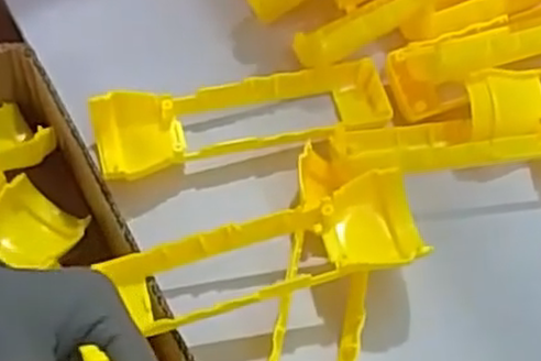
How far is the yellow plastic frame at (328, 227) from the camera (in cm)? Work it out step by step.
Edge pixels: (127, 308), (410, 211)
Physical size: about 14.8 cm
Apparent size = sqrt((410 - 127)^2 + (308 - 211)^2) = 299 px
Focal length: about 770 px
Distance from the camera = focal length * physical size / apparent size = 770 * 14.8 / 299 = 38.1 cm
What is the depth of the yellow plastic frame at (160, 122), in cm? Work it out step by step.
Edge pixels: (93, 147), (382, 81)
Physical size: about 16.7 cm
Apparent size = sqrt((382 - 93)^2 + (147 - 81)^2) = 296 px
Distance from the camera = focal length * physical size / apparent size = 770 * 16.7 / 296 = 43.4 cm
